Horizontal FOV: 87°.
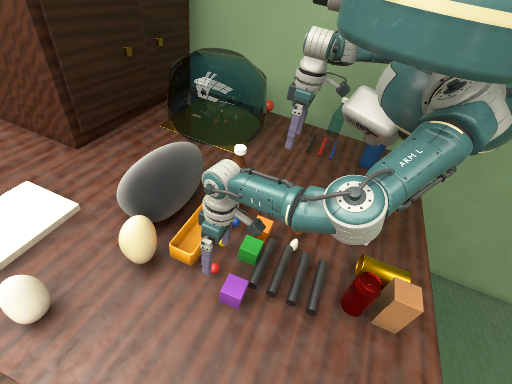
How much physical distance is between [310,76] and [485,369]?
67.36 inches

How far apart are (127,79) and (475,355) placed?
208.9cm

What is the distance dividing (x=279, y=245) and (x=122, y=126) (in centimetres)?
80.4

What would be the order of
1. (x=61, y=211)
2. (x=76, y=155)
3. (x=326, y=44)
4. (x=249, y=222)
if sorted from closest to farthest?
1. (x=249, y=222)
2. (x=326, y=44)
3. (x=61, y=211)
4. (x=76, y=155)

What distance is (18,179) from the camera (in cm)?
81.2

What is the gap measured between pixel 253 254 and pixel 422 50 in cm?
54.0

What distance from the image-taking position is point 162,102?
129.5 cm

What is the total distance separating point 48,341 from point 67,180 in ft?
1.596

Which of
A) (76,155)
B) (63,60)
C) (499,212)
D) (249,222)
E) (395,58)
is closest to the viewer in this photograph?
(395,58)

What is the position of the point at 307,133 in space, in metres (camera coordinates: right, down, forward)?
(0.243, -0.276, 1.280)

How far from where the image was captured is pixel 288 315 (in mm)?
630

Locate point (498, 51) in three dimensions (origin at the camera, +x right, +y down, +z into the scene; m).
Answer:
(0.217, -0.126, 0.243)

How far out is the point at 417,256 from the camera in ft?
2.689

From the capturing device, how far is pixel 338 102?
4.386ft

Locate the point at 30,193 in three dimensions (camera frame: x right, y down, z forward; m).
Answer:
(-0.625, 0.004, 0.753)

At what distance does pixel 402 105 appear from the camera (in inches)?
20.71

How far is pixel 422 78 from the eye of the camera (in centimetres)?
49.9

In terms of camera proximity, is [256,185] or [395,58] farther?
[256,185]

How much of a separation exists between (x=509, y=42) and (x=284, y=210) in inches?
11.18

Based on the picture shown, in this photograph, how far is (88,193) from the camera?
2.665ft

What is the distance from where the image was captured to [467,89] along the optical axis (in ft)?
1.256

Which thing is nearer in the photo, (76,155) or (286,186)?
(286,186)

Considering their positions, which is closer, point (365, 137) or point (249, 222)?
point (249, 222)
